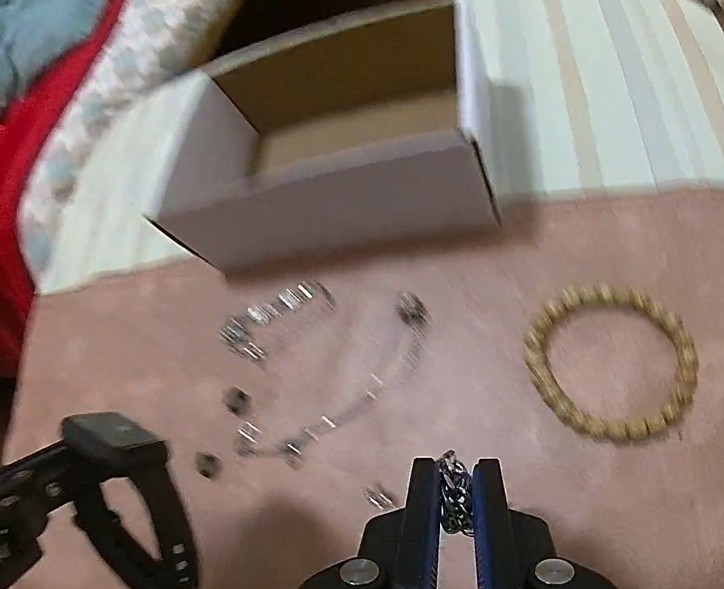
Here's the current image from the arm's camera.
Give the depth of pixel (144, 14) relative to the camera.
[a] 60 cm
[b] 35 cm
[a]
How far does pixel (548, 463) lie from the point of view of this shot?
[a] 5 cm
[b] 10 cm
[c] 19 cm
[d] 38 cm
[c]
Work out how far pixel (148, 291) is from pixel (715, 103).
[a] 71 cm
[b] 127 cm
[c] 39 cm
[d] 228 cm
[c]
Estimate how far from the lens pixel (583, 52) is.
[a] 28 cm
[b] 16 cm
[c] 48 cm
[a]
